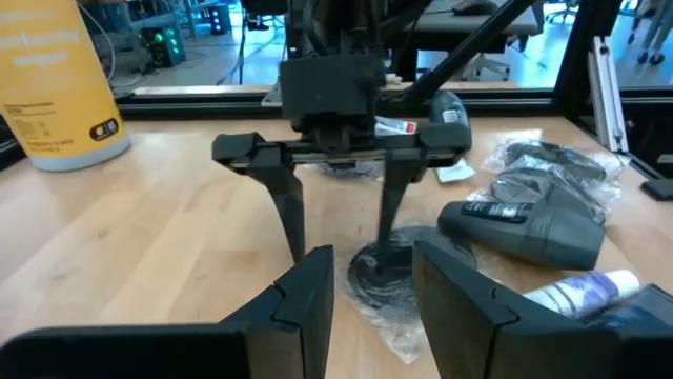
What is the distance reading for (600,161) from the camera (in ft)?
1.159

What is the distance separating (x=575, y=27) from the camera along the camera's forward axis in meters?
0.429

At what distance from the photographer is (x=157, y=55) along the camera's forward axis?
13.266 feet

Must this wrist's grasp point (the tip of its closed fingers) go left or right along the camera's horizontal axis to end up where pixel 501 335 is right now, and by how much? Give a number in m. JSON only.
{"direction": "right", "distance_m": 0.017}

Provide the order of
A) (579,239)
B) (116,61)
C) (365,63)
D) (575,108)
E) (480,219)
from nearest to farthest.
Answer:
(365,63) → (579,239) → (480,219) → (575,108) → (116,61)

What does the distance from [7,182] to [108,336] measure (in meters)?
0.486

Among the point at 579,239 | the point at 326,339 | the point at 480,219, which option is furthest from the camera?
the point at 480,219

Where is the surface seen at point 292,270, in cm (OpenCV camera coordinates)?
(-1.1, 1.9, 8.4)

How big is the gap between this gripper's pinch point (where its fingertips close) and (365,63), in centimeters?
11.2

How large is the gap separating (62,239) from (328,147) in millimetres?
252

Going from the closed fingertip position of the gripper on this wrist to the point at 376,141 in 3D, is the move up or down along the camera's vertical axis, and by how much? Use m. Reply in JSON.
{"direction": "up", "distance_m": 0.055}

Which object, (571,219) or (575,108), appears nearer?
(571,219)

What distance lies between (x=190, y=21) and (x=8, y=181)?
546.4cm

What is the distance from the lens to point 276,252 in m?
0.270

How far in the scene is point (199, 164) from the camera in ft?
1.302

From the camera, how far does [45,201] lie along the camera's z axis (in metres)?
0.344

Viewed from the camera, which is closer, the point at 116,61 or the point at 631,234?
the point at 631,234

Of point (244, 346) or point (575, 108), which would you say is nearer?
point (244, 346)

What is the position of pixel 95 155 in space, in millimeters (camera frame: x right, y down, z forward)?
(-287, -45, 396)

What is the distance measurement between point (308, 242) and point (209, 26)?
18.511ft

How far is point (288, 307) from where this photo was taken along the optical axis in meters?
0.065

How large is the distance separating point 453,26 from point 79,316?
0.829m

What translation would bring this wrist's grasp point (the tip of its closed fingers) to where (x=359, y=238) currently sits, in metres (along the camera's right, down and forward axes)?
(0.006, 0.018, 0.171)

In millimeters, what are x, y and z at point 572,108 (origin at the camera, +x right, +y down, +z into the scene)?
(323, -117, 467)

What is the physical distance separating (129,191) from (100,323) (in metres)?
0.171

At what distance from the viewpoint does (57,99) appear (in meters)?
0.356

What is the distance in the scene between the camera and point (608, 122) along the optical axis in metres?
0.400
